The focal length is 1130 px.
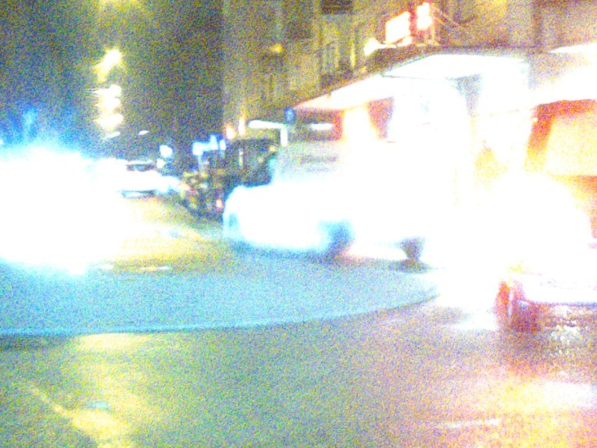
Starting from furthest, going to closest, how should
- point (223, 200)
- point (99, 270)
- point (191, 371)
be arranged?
1. point (223, 200)
2. point (99, 270)
3. point (191, 371)

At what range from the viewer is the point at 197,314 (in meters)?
10.6

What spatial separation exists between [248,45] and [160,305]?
2424 inches

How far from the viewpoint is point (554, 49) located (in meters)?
22.7

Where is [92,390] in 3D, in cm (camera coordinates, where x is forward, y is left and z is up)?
(761, 139, -107)

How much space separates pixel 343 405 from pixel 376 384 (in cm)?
59

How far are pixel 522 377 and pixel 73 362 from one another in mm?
3274

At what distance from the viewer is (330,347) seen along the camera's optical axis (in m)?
9.16

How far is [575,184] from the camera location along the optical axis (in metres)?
9.09

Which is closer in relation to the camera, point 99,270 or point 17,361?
point 17,361

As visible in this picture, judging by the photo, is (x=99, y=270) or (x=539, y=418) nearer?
(x=539, y=418)

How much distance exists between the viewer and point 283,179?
19132mm

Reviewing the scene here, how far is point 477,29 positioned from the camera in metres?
24.8

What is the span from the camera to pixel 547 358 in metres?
8.81

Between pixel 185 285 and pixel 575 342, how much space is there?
4.81 metres

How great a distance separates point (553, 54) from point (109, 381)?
1681cm

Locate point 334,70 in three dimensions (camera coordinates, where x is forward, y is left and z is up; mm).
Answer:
(42309, -1363, 5484)

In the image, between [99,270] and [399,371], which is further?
[99,270]

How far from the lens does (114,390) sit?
7.65 metres

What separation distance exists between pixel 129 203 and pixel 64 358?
57865 mm

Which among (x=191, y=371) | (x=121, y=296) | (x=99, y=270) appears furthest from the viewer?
(x=99, y=270)

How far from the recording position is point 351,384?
771 cm

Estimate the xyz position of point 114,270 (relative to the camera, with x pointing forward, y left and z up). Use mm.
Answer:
(14132, 2306, -556)
